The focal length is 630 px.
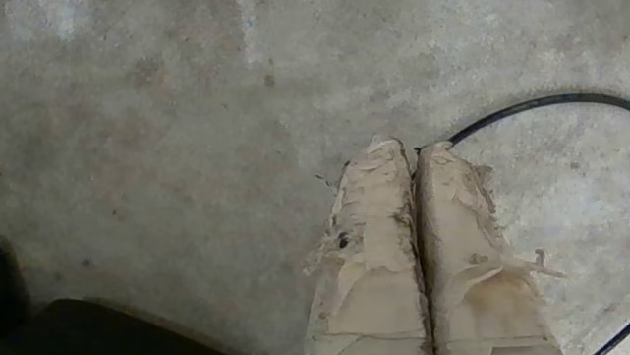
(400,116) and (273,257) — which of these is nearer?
(400,116)

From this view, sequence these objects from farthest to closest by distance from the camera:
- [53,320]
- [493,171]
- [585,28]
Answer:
[53,320] > [493,171] > [585,28]

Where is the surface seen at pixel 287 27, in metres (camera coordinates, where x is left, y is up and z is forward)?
(0.016, 0.094, 0.403)

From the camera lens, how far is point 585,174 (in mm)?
424

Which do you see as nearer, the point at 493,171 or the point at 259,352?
the point at 493,171

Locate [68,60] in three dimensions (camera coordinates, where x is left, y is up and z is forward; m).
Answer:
(0.160, 0.076, 0.427)

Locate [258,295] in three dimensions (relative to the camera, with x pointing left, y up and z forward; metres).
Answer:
(0.042, -0.091, 0.490)

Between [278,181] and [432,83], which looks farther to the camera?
[278,181]

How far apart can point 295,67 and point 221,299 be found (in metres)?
0.194

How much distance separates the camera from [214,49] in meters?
0.414

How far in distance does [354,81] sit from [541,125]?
0.127 meters

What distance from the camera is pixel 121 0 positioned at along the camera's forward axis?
408 millimetres

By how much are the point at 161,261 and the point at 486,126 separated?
259 millimetres

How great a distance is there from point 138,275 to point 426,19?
0.941 ft

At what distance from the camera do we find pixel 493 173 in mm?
429

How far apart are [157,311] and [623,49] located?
386 mm

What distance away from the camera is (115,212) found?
0.472m

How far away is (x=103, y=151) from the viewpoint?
1.484 ft

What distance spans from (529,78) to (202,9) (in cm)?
21.1

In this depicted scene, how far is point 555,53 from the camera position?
1.287ft

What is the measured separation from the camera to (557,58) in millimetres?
393

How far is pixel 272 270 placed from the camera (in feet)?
1.571

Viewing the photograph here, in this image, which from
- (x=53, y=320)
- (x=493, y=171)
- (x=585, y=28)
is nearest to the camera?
(x=585, y=28)
